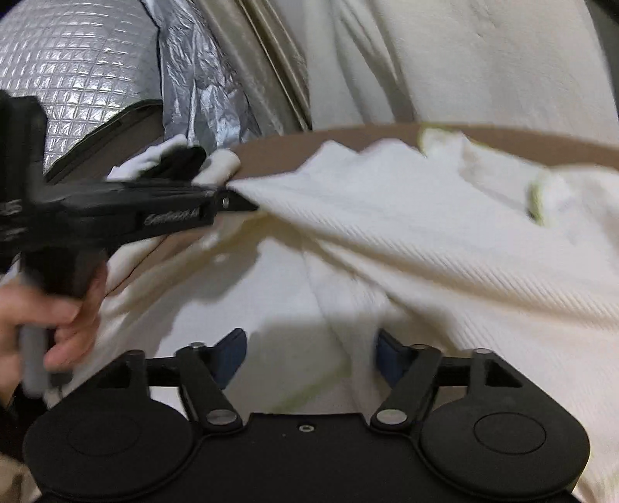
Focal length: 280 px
1. Along the viewing direction, how far away is the surface at (430, 453)? Roughly is fine.
4cm
2. In this picture, how far from the camera is the surface at (356, 450)? Roughly is fine.
5cm
3. camera to the surface at (411, 384) distance pls
Roughly is fine.
7cm
